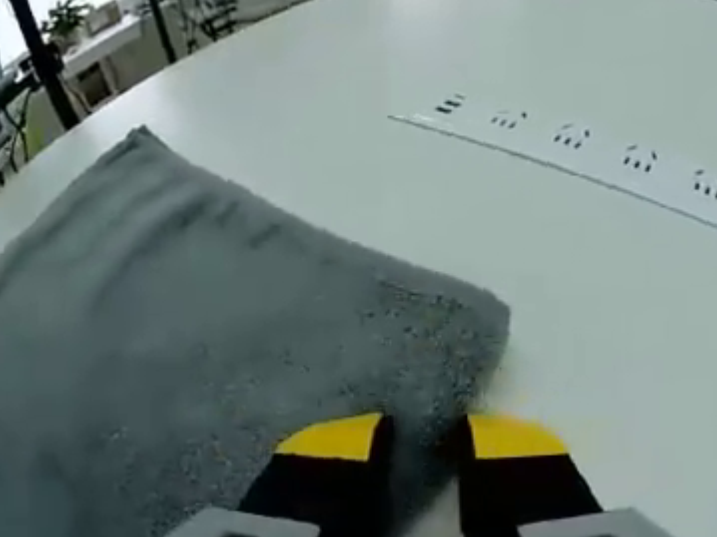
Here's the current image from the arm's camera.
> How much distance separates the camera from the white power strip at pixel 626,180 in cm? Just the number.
17.6
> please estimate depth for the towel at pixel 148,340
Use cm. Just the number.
16.9
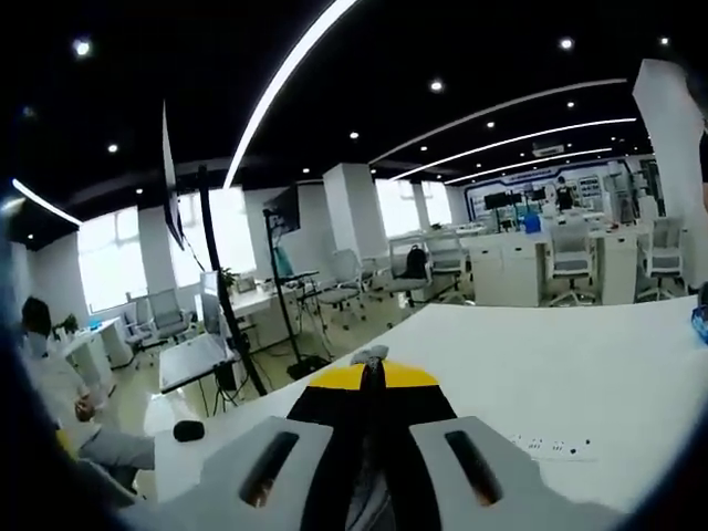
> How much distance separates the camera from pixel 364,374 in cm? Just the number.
9.3
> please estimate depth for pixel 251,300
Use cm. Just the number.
204.5
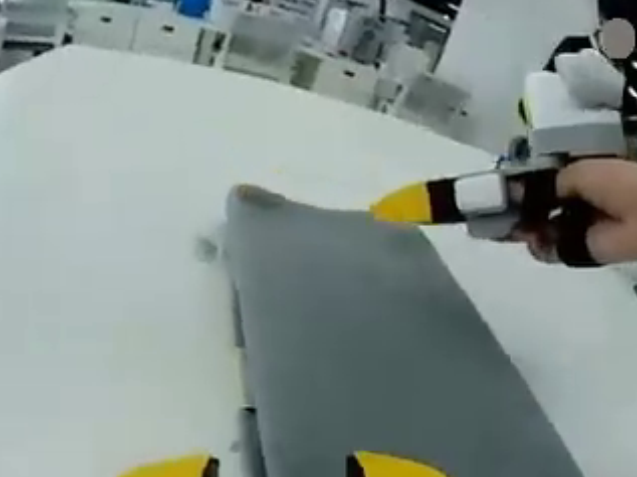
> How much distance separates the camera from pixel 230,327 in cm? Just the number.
23.3
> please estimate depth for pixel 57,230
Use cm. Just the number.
25.0
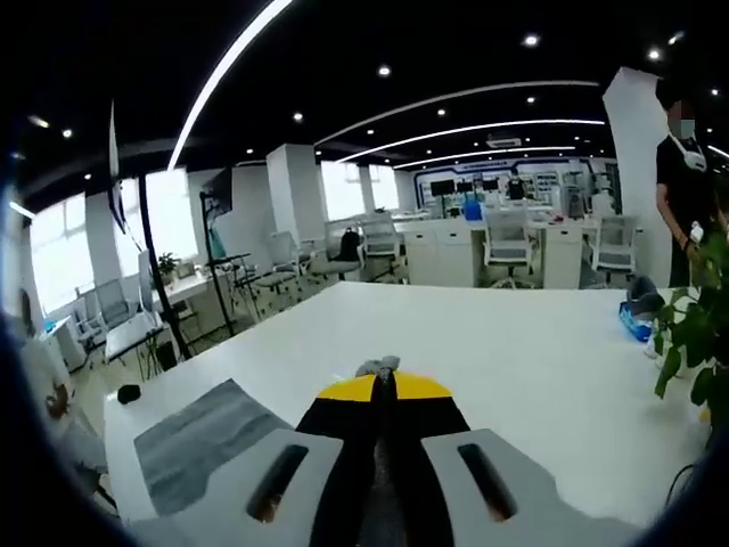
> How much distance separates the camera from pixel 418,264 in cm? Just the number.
280.5
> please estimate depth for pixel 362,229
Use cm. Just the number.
304.7
